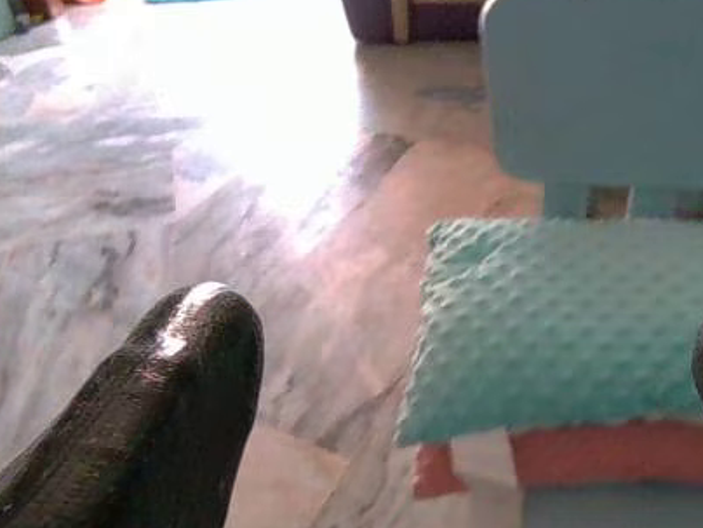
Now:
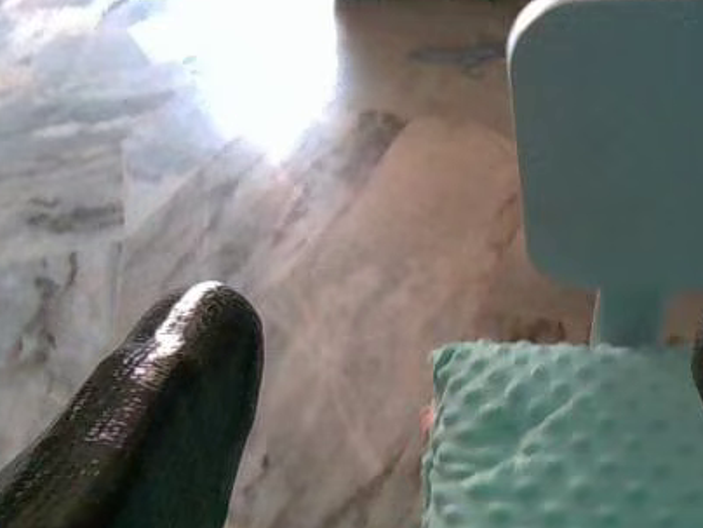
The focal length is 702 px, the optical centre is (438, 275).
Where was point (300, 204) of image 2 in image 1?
[321, 201]
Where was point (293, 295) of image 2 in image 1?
[315, 265]
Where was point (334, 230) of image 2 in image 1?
[350, 220]
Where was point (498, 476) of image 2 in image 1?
[468, 275]
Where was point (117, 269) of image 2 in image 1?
[169, 243]
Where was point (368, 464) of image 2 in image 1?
[373, 386]
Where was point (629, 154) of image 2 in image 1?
[555, 85]
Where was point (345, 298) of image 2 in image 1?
[358, 269]
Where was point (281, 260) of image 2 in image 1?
[305, 240]
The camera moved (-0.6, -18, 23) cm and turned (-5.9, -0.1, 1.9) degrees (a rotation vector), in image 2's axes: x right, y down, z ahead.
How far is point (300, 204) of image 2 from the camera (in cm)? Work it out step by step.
Same point in image 1: (321, 201)
Lens distortion: small
Without the rotation = (321, 201) rotated by (5.9, 0.1, -1.9) degrees = (317, 131)
Parallax in y = 131 − 204 = -73 px
Pixels from centre = 131 − 275 = -144 px
Depth = (focal length × move down − pixels from centre × move ahead) ÷ parallax = (702 × (-18) − (-144) × 23) ÷ (-73) = (-12636 − (-3312)) ÷ (-73) = -9324 ÷ (-73) = 127.7 cm
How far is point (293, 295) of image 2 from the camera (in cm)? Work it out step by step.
Same point in image 1: (315, 265)
Lens distortion: small
Without the rotation = (315, 265) rotated by (5.9, 0.1, -1.9) degrees = (314, 196)
Parallax in y = 196 − 295 = -99 px
Pixels from centre = 196 − 275 = -79 px
Depth = (focal length × move down − pixels from centre × move ahead) ÷ parallax = (702 × (-18) − (-79) × 23) ÷ (-99) = (-12636 − (-1817)) ÷ (-99) = -10819 ÷ (-99) = 109.3 cm
